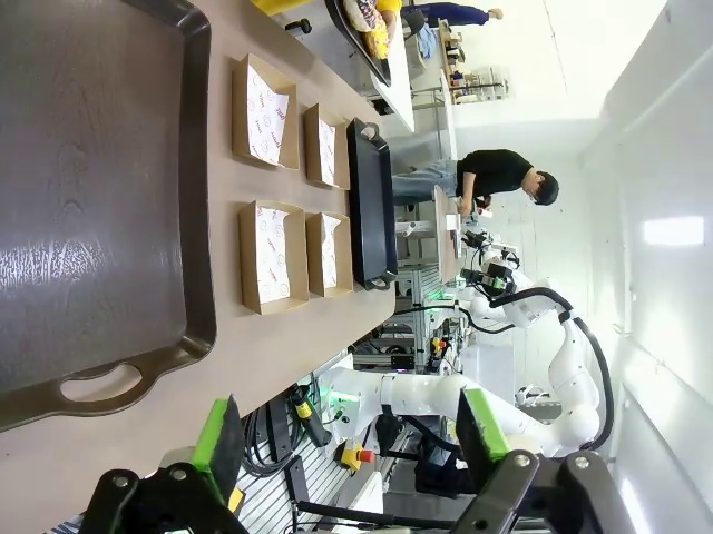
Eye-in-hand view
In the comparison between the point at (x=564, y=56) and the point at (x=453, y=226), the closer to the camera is the point at (x=453, y=226).
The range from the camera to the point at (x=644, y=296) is 278 centimetres.
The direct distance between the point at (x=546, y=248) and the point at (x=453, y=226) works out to 229 centimetres.
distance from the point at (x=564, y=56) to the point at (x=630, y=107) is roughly 171 centimetres
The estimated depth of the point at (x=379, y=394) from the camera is 103 centimetres.
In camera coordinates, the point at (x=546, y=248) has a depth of 426 centimetres.
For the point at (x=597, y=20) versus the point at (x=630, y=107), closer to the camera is the point at (x=630, y=107).
